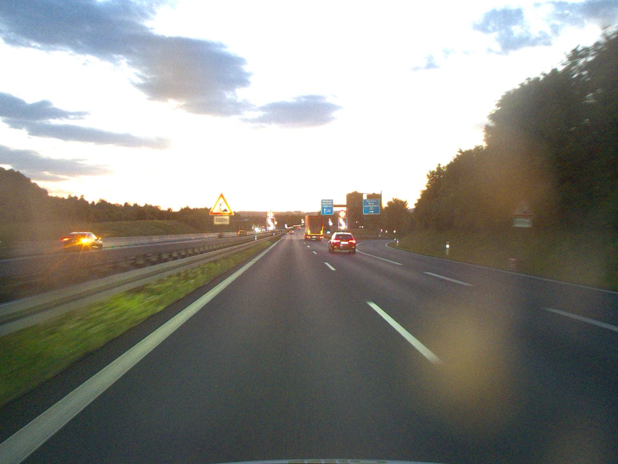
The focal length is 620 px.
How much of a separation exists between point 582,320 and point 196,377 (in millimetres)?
7651

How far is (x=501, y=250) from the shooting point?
113 ft

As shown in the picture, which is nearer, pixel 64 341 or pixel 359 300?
pixel 64 341

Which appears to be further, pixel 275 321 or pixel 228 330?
pixel 275 321

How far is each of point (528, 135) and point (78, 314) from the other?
130 ft

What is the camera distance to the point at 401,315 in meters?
11.5

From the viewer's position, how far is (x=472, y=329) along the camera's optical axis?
32.5 feet

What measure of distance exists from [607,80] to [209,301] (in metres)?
31.5

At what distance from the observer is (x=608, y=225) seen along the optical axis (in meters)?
29.8

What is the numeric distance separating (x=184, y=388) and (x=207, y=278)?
1340cm

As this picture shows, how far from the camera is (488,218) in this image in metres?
47.9

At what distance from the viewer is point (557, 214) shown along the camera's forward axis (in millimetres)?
34306

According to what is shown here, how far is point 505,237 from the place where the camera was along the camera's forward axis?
138 ft

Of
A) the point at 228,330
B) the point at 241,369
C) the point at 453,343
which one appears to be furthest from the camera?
the point at 228,330

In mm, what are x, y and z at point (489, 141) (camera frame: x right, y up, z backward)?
(16178, 7711, -55809)

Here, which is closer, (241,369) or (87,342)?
(241,369)

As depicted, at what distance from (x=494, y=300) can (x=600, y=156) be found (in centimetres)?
2264

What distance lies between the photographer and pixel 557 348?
8290 millimetres

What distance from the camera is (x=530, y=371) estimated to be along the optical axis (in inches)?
274

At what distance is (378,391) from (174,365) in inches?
95.4

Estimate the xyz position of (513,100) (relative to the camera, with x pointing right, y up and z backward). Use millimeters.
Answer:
(16220, 9922, -49519)

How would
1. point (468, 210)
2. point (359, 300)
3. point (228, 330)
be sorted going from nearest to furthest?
1. point (228, 330)
2. point (359, 300)
3. point (468, 210)

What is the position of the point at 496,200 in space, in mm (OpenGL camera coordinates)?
(14258, 2254, -47432)
